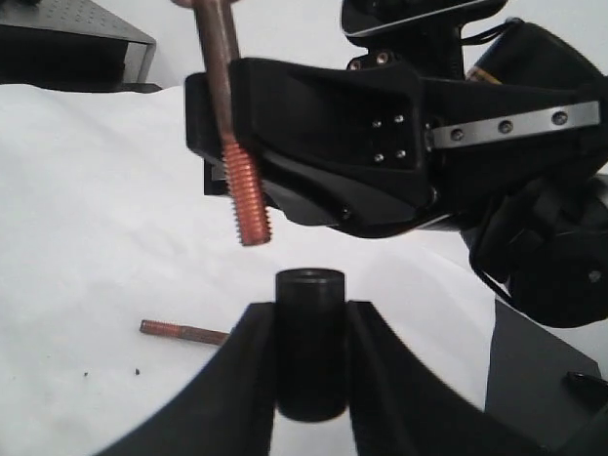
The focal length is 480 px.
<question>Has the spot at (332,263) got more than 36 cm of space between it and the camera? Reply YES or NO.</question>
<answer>YES</answer>
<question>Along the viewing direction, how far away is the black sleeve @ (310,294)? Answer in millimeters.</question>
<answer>about 107 mm</answer>
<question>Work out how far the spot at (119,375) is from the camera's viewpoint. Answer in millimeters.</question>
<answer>about 304 mm</answer>
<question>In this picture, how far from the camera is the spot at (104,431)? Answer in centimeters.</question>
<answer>about 27.1 cm</answer>
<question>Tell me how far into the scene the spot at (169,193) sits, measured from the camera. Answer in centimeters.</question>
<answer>about 50.9 cm</answer>
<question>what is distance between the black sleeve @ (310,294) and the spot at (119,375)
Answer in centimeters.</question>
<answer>about 24.0 cm</answer>
